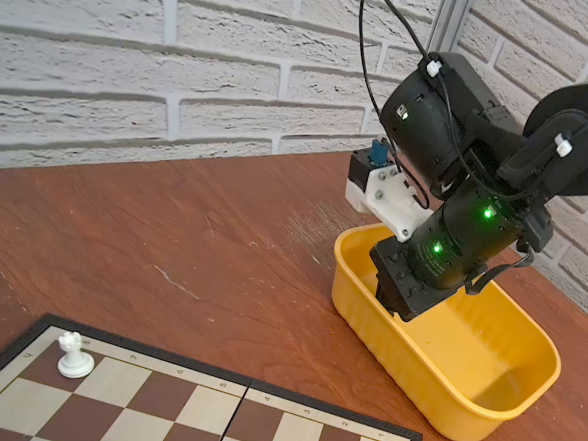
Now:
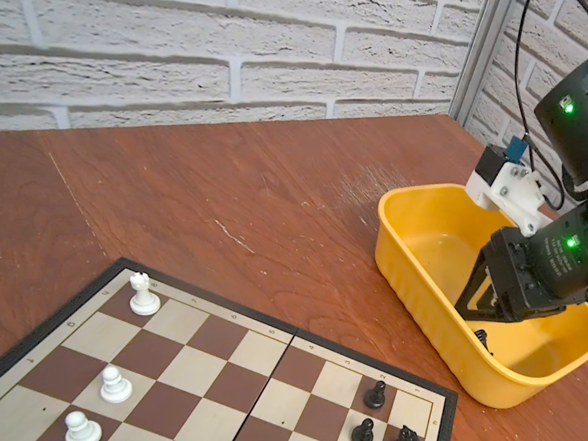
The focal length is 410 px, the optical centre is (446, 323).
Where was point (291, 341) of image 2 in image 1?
[245, 394]
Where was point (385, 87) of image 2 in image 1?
[332, 122]
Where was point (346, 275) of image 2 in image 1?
[300, 318]
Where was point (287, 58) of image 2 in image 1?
[229, 95]
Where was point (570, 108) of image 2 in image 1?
moved
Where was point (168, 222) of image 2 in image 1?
[100, 270]
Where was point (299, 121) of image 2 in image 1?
[243, 157]
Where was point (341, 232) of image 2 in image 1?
[293, 272]
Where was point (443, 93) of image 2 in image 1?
hidden
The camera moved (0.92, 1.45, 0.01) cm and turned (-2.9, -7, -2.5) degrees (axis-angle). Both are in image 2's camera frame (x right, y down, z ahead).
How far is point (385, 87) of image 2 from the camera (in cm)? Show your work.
Match in image 1: (332, 122)
Lens distortion: small, but non-square pixels can throw off triangulation
Estimated depth ~ 65.9 cm
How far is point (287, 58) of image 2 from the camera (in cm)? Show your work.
Match in image 1: (229, 95)
Lens distortion: small, but non-square pixels can throw off triangulation
Estimated depth ~ 52.5 cm
